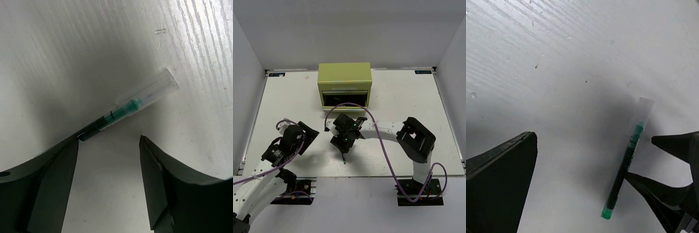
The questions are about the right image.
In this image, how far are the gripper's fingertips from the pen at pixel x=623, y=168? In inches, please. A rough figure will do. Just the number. 7
